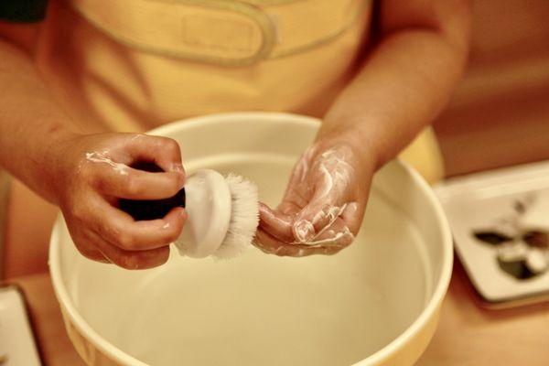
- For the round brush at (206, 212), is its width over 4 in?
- No.
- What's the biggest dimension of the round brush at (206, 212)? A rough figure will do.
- 3 in.
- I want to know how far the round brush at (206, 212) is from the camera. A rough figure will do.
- 23 in.
